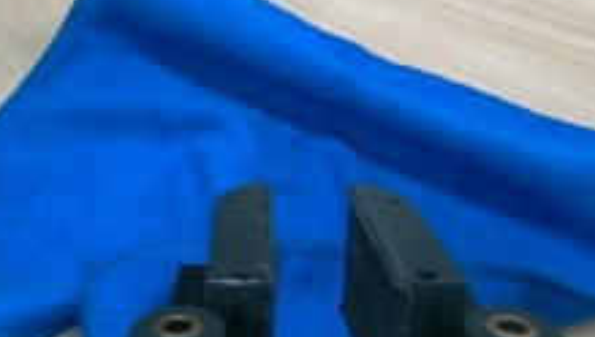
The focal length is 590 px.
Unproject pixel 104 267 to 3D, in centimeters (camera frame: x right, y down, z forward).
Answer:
(-7.3, 3.8, 21.9)

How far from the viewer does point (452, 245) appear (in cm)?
23.8

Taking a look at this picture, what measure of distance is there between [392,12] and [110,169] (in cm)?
17.3

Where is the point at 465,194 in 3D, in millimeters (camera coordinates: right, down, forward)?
(69, 11, 247)

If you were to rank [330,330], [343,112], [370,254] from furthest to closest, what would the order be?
[343,112], [330,330], [370,254]

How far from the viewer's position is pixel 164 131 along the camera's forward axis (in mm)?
277

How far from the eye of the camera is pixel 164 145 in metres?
0.27

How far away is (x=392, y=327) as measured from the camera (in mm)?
78

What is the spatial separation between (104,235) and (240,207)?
0.17 metres

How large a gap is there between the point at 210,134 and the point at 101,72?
0.08 metres

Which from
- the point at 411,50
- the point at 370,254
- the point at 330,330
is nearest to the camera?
the point at 370,254

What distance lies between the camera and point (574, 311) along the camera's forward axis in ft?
0.67

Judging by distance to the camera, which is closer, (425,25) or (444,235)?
(444,235)

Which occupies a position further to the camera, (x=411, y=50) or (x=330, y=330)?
(x=411, y=50)

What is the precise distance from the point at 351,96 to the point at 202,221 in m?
0.08

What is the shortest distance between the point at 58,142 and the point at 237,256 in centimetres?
22.3

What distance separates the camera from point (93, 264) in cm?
23.3

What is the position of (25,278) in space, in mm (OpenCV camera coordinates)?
(-111, 45, 231)

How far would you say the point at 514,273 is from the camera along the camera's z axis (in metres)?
0.21

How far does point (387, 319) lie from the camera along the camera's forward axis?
0.261 ft

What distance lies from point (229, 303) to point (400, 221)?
0.107 ft

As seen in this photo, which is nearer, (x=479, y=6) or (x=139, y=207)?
(x=139, y=207)

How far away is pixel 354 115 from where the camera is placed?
260 millimetres
